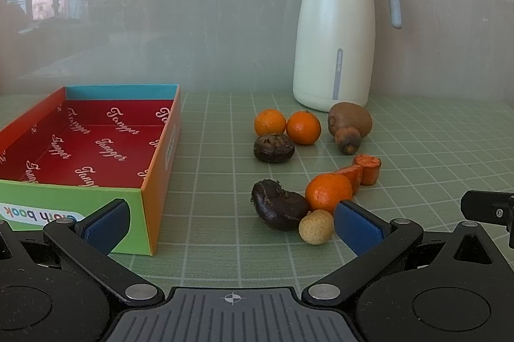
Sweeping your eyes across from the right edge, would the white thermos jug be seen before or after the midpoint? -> Before.
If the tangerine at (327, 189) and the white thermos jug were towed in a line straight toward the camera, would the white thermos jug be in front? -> No.
